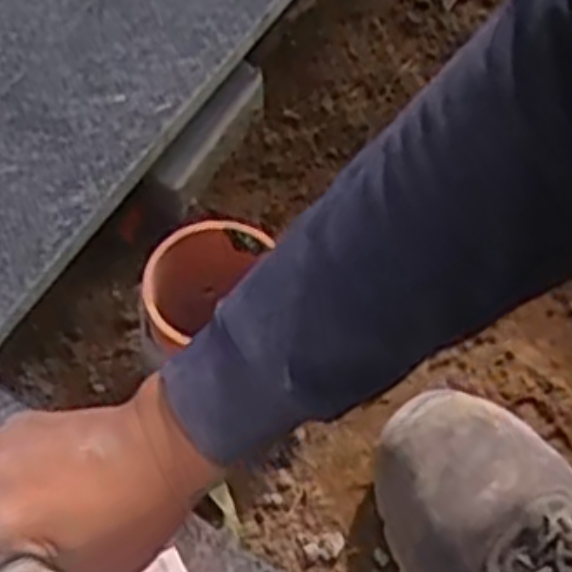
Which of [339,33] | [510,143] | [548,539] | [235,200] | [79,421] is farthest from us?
[339,33]

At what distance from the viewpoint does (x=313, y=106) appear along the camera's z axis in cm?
79.8

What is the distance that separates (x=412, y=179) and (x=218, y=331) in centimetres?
10.4

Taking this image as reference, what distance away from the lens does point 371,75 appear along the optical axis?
0.819 m

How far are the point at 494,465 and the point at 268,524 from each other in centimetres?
13.6

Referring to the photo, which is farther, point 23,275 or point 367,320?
point 23,275

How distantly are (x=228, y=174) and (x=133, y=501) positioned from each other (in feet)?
1.169

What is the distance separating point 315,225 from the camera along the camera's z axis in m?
0.421

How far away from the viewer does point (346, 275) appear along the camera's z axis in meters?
0.411

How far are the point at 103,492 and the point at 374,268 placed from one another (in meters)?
0.148

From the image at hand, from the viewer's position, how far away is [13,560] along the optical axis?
0.427m

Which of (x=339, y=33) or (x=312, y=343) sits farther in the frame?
(x=339, y=33)

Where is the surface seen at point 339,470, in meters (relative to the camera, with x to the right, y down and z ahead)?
(0.033, 0.113, 0.656)

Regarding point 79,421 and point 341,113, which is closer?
point 79,421

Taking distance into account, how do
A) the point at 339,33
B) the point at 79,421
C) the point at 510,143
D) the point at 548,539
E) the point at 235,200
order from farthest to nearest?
the point at 339,33
the point at 235,200
the point at 548,539
the point at 79,421
the point at 510,143

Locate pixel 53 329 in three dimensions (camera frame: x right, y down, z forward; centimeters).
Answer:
(-15.5, 2.9, 69.5)

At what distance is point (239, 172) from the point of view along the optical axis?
0.759 meters

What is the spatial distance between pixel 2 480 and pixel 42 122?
0.272 metres

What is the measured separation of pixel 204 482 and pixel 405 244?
0.455 feet

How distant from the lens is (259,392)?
42.5 centimetres

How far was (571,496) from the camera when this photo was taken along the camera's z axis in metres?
0.587

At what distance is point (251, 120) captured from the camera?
30.74 inches

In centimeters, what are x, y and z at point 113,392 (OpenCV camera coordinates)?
(-11.2, 6.9, 68.4)
